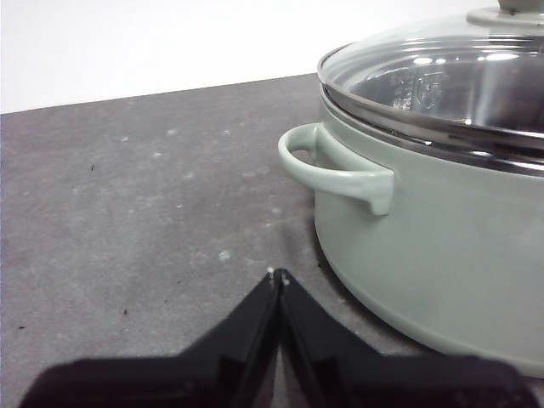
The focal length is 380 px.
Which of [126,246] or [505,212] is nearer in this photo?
[505,212]

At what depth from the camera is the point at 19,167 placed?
500 millimetres

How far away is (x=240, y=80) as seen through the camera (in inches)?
29.61

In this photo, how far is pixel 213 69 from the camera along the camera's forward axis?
2.389ft

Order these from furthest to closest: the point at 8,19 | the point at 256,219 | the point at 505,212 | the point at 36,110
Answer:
the point at 36,110, the point at 8,19, the point at 256,219, the point at 505,212

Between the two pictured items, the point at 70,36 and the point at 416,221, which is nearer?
the point at 416,221

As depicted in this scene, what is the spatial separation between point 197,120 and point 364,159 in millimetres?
451

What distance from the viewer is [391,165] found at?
7.01 inches

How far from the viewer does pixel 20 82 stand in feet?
2.161

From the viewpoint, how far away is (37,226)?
0.383 metres

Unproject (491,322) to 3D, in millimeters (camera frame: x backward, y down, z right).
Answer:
(-184, 56, 101)

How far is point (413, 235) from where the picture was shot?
18.6cm

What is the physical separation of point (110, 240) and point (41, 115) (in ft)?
1.458

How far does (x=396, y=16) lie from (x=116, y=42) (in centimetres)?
51.7

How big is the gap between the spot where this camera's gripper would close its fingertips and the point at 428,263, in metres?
0.092

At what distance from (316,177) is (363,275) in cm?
8.0

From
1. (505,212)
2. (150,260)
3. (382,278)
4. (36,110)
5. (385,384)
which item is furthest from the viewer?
(36,110)

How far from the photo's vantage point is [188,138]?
0.538 meters

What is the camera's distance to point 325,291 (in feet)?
0.945

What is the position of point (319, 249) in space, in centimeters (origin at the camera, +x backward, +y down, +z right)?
(-32.7, 3.8, 3.5)

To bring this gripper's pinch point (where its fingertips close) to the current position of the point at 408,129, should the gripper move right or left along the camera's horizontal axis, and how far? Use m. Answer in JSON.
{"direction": "right", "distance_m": 0.056}

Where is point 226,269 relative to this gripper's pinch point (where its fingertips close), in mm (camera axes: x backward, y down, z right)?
(-183, 26, -42)

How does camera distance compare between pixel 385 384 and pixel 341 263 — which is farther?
pixel 341 263

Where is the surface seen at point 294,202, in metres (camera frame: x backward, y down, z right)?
(-0.388, -0.002, 0.016)

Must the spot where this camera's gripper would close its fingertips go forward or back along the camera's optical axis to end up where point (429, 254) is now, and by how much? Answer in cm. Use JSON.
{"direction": "forward", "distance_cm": 5.2}

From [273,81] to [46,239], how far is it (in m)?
0.493

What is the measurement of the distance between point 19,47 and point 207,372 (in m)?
0.762
